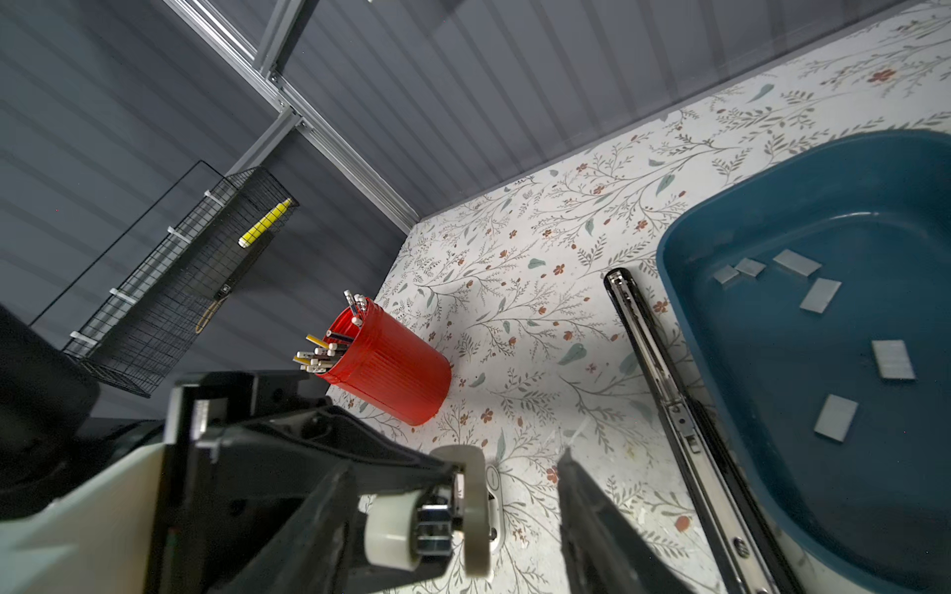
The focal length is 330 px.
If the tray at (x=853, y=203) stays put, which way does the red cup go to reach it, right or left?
Right.

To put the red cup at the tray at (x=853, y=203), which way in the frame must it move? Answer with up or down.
Up.

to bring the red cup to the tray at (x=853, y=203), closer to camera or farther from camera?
Closer.

